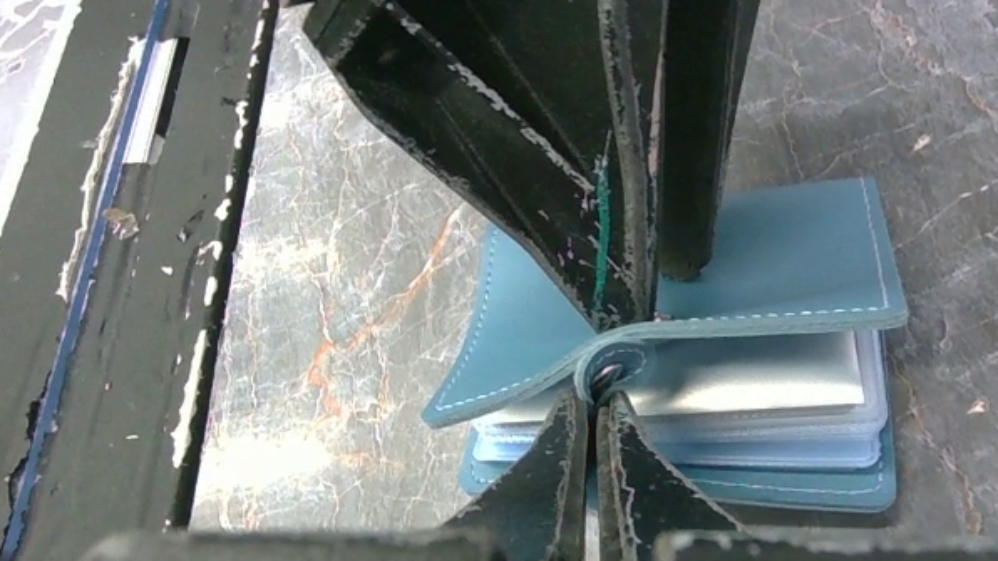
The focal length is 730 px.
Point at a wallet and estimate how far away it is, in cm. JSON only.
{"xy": [752, 372], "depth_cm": 14.8}
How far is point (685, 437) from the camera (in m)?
0.158
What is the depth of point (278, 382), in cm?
22.5
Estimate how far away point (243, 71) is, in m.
0.297
